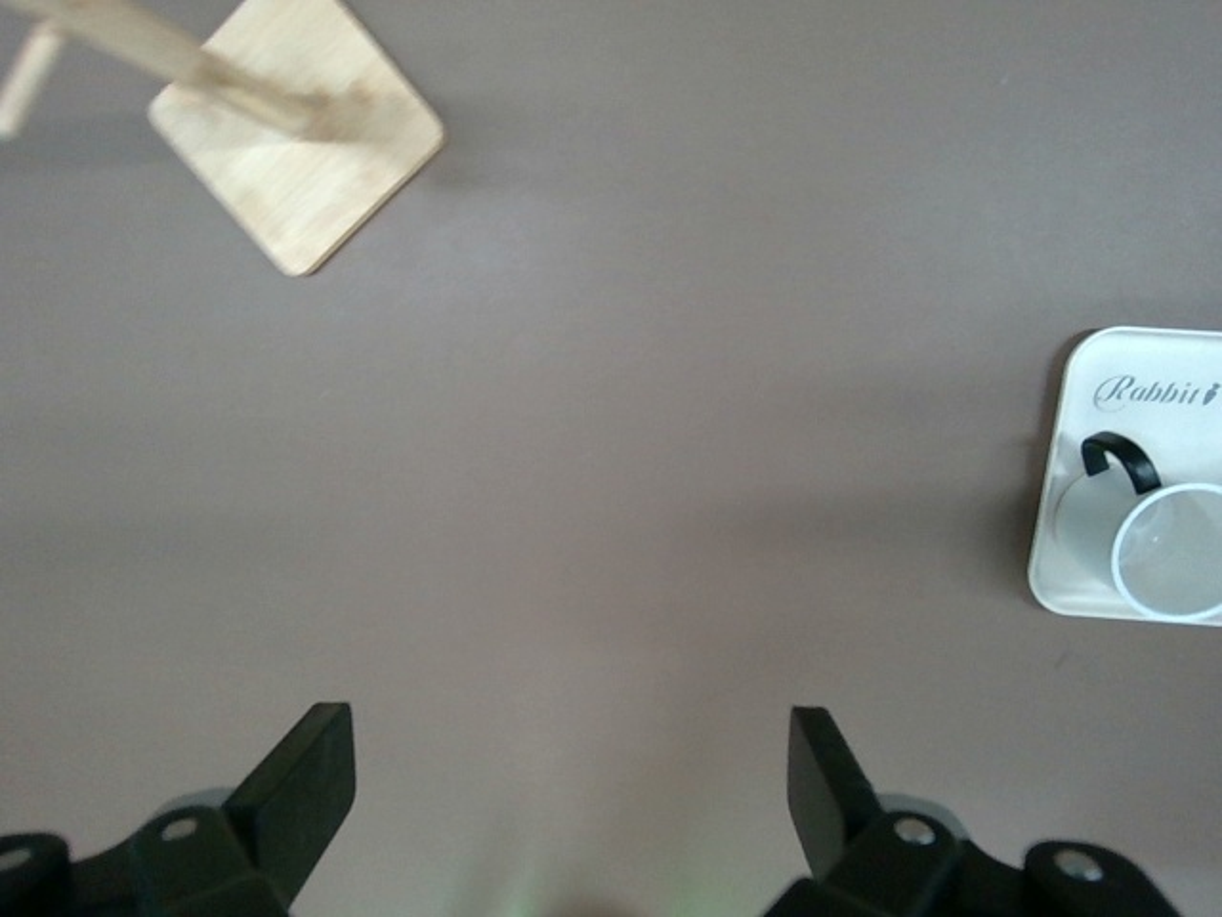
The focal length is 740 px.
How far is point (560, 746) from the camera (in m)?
0.635
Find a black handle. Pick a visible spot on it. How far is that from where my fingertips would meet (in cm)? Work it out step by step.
Where the fingertips would meet: pixel (570, 746), depth ≈ 16.4 cm
Black handle: pixel (1100, 444), depth ≈ 50.8 cm
Ahead = object depth − fingertip depth = 50.8 − 16.4 = 34.4 cm
Right of the fingertips ≈ 34.5 cm
Down from the fingertips ≈ -7.8 cm
Total distance = √(ahead² + right² + down²) = √(34.4² + 34.5² + (-7.8)²) = 49.3 cm
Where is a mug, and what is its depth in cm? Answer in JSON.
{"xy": [1156, 535], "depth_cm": 56.5}
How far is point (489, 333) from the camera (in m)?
0.566
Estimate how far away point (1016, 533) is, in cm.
57.4
